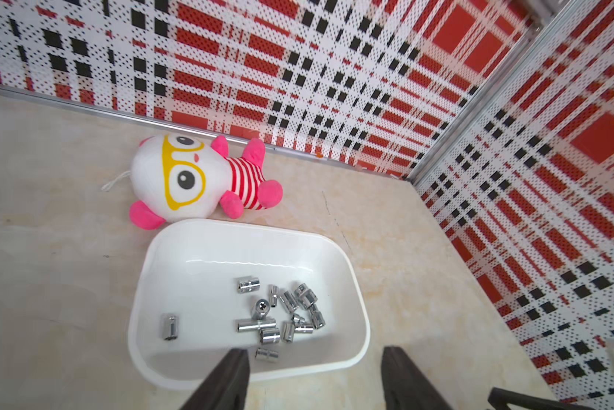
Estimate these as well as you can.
(1) Sideways, where's the chrome socket seen at 244,324 compared to the fingertips, in millimeters? No need to be exact.
Solution: 83 mm left
(2) After going 200 mm forward, am I still short of the chrome socket seen at 244,324? (Y/N)
Solution: N
